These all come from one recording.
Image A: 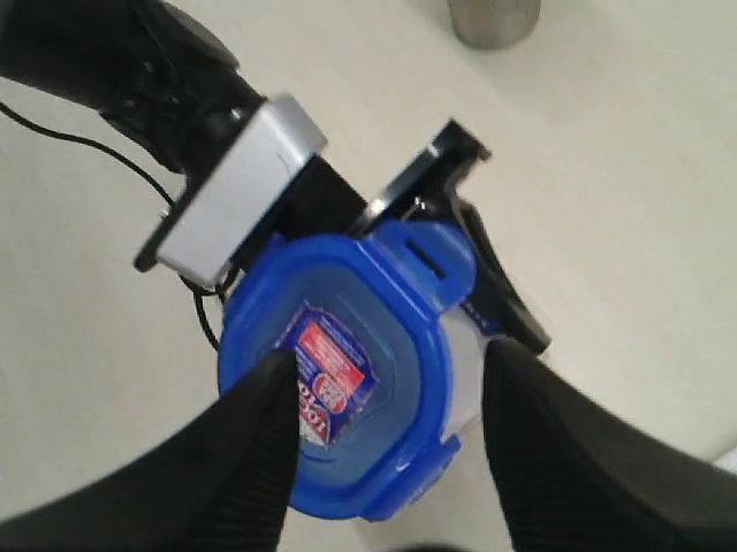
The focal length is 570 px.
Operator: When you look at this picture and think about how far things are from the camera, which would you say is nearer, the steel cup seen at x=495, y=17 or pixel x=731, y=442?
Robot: pixel x=731, y=442
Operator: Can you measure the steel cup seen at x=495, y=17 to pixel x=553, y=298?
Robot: 20 cm
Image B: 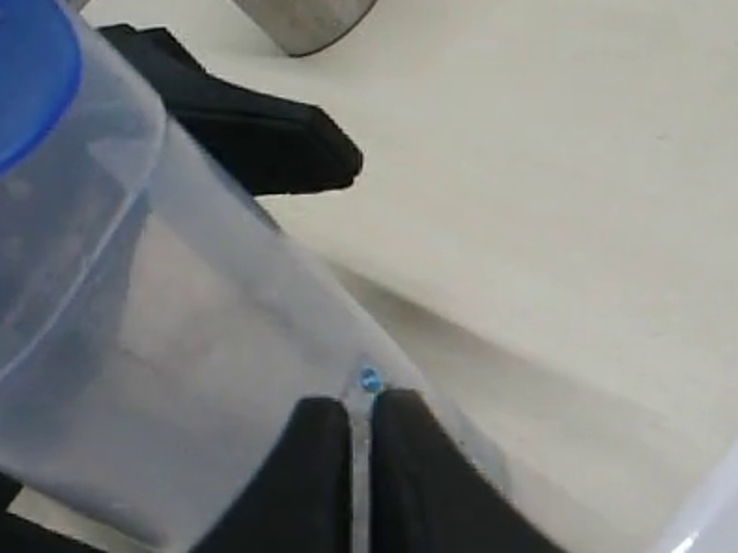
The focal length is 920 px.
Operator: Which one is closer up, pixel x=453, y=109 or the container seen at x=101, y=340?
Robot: the container seen at x=101, y=340
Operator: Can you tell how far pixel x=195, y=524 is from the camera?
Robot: 17 cm
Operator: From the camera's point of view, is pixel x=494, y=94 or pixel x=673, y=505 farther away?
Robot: pixel x=494, y=94
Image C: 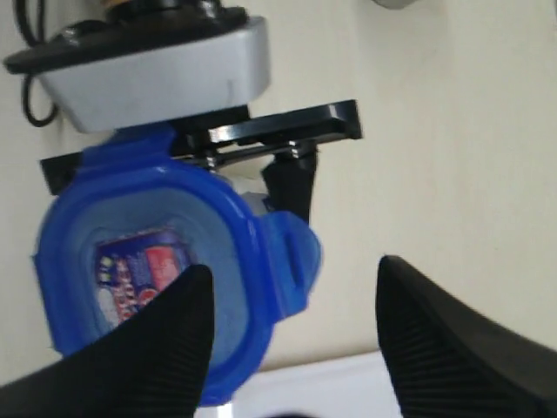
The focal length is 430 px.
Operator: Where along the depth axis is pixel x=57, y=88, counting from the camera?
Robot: 14 cm
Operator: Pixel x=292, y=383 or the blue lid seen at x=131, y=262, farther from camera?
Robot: pixel x=292, y=383
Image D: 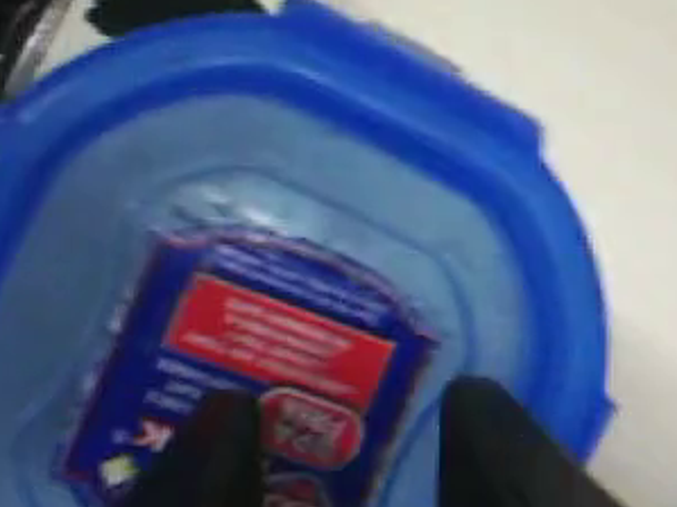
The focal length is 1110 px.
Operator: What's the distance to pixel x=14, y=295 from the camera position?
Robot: 12 cm
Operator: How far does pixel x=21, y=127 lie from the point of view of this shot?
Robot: 12 cm
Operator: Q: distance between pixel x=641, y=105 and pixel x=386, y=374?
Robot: 20 cm
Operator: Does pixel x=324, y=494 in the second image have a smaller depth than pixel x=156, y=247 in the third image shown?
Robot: yes
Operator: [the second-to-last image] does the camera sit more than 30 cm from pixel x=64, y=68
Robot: no
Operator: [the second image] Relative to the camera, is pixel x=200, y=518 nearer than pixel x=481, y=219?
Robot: yes
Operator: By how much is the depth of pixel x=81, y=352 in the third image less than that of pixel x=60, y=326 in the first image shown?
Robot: 35 cm
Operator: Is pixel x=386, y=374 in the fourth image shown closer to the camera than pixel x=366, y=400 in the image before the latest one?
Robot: yes
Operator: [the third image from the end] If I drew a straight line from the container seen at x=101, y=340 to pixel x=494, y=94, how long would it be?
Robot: 24 cm
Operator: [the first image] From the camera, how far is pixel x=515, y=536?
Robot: 10 cm
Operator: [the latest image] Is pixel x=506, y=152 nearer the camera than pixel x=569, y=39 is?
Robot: yes
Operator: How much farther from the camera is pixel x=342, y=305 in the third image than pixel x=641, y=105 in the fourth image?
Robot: 5 cm
